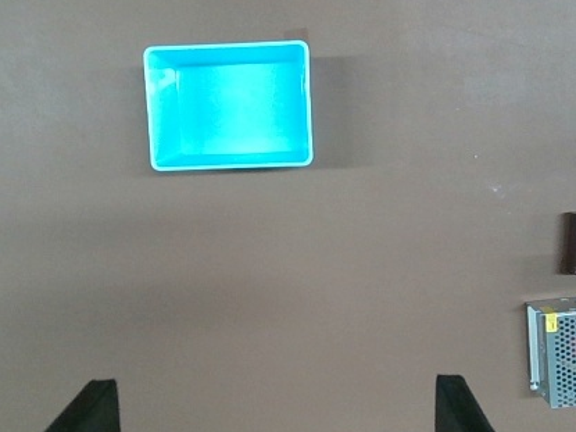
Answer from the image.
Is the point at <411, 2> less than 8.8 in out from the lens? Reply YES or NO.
NO
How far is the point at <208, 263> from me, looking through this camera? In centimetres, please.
In this image, the depth of the point at <208, 263> is roughly 57.3 cm.
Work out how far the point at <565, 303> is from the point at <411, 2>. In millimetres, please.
The distance of the point at <565, 303> from the point at <411, 2> is about 348 mm.
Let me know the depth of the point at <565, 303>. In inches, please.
The camera sees the point at <565, 303> at a depth of 21.8 in.
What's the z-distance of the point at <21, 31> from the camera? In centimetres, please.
The point at <21, 31> has a depth from the camera of 53.9 cm.
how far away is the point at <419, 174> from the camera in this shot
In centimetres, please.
The distance from the camera to the point at <419, 174> is 54.1 cm.
